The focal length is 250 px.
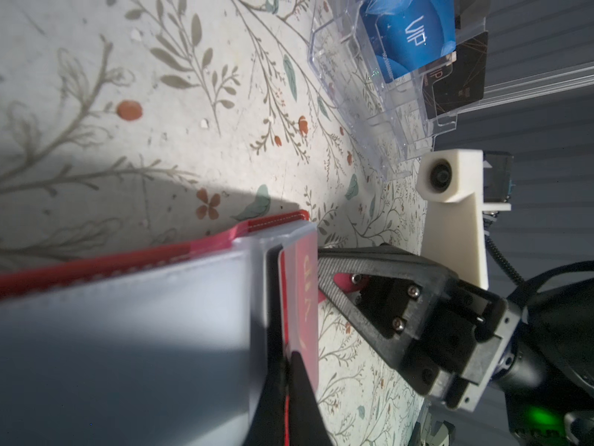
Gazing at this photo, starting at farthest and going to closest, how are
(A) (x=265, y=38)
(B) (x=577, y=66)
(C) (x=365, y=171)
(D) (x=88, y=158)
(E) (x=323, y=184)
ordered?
1. (B) (x=577, y=66)
2. (C) (x=365, y=171)
3. (E) (x=323, y=184)
4. (A) (x=265, y=38)
5. (D) (x=88, y=158)

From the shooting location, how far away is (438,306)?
151mm

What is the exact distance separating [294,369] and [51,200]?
0.082 meters

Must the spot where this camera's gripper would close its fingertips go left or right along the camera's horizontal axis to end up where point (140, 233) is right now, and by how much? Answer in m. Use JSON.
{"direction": "left", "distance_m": 0.046}

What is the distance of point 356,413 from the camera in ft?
0.779

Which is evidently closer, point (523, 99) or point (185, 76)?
point (185, 76)

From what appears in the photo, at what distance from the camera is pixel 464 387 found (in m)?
0.133

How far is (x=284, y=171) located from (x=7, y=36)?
10.7 cm

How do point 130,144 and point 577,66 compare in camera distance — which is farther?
point 577,66

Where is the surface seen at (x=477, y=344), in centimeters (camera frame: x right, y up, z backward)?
(9.1, -5.8, -13.2)

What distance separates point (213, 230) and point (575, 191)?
83.6 cm

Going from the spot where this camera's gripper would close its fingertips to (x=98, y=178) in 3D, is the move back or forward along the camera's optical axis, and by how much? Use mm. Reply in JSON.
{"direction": "back", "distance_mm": 27}

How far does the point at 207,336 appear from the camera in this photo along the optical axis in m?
0.077

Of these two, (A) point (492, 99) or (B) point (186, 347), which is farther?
(A) point (492, 99)

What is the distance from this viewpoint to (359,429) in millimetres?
244

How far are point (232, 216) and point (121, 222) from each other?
4.4cm

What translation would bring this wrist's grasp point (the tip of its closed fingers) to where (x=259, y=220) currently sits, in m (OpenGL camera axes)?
(-0.014, 0.052, -0.026)

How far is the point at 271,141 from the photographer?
133 mm

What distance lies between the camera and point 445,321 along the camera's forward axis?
0.483 feet

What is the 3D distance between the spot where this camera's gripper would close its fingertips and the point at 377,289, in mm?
98

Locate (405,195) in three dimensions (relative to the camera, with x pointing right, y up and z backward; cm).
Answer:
(18.1, 4.3, -43.1)

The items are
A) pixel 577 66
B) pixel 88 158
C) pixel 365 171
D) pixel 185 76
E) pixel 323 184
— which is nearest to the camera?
pixel 88 158

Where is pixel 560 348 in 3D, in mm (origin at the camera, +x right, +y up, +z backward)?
(159, -71, -159)

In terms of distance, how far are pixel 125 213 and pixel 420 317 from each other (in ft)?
0.499

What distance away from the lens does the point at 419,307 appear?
0.146 metres

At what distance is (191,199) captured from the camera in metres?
0.093

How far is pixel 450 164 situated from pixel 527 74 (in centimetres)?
74.4
